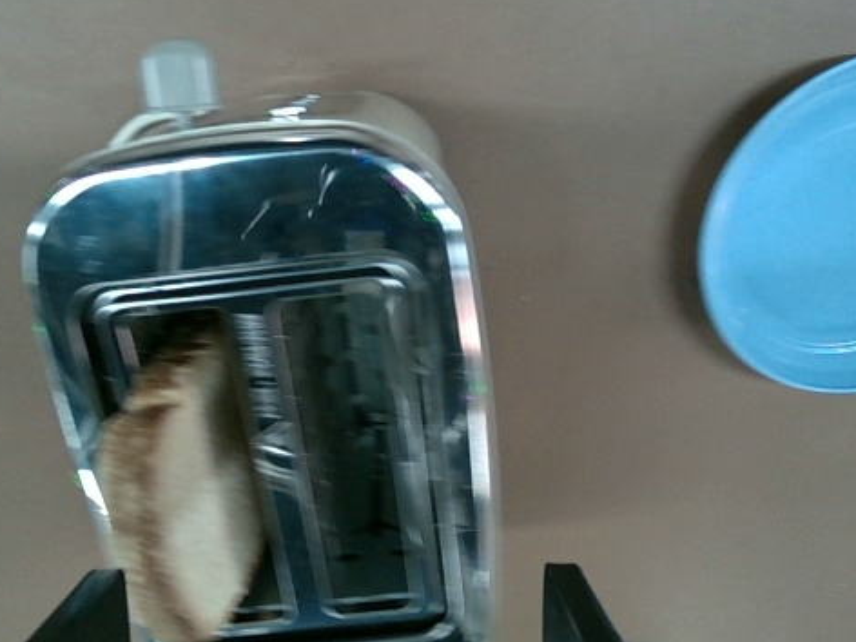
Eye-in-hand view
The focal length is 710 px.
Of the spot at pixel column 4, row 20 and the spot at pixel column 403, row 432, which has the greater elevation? the spot at pixel column 403, row 432
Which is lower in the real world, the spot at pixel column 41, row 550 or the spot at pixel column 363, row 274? the spot at pixel column 41, row 550
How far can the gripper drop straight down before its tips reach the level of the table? approximately 27.2 cm
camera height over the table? approximately 40.2 cm
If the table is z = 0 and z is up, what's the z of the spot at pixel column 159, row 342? approximately 16.6 cm
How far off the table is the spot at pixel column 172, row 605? approximately 22.1 cm
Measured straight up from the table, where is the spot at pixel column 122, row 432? approximately 20.8 cm
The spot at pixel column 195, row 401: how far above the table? approximately 18.4 cm
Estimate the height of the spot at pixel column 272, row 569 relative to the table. approximately 17.5 cm
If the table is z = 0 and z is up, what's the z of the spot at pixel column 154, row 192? approximately 18.0 cm
